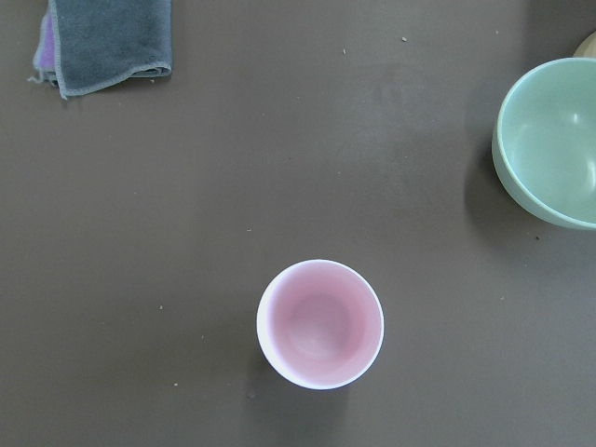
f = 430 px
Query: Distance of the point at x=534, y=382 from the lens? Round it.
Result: 32 cm
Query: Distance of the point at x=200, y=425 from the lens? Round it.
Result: 33 cm
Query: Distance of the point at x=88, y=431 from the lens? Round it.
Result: 33 cm
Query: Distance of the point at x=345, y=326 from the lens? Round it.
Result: 34 cm
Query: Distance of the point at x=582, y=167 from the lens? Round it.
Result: 35 cm
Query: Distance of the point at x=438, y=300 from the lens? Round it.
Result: 34 cm
